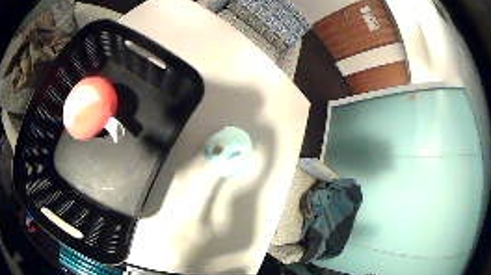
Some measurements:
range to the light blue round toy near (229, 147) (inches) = 11.3
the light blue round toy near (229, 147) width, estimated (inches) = 4.2
